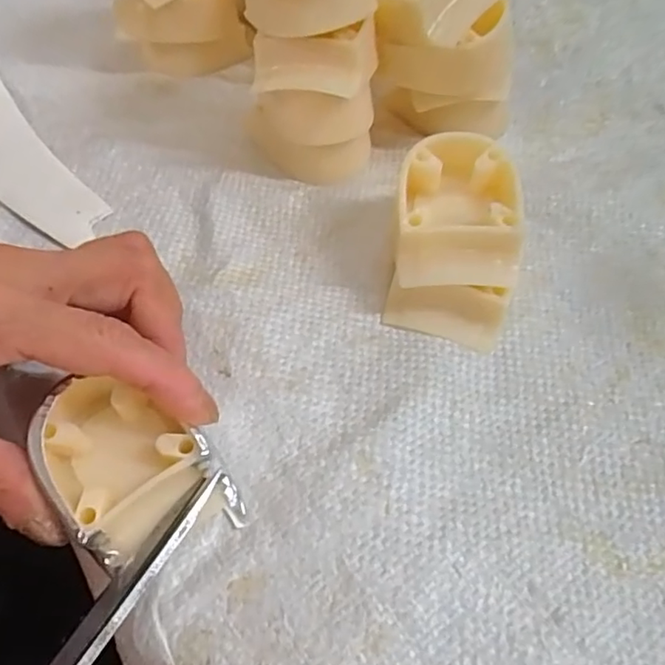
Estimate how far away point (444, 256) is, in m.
0.21
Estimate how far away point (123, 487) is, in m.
0.17
